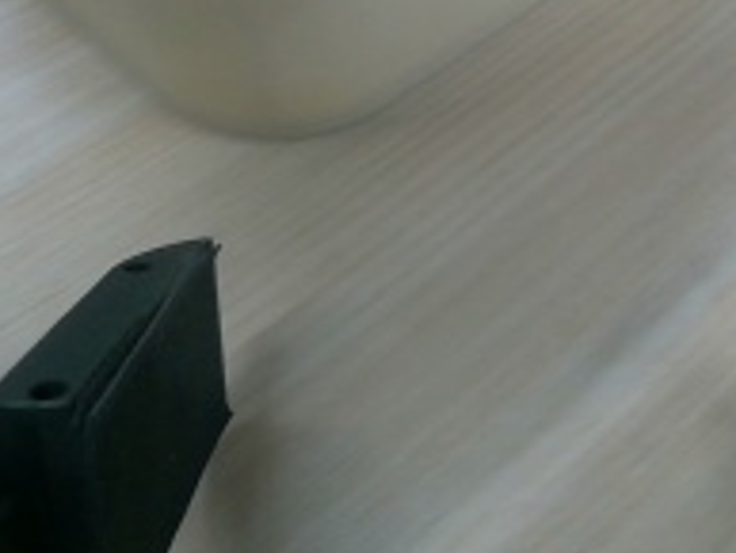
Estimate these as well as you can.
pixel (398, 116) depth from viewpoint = 13.3 cm
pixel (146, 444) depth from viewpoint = 7.5 cm
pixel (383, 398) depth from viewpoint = 11.2 cm
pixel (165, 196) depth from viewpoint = 12.8 cm
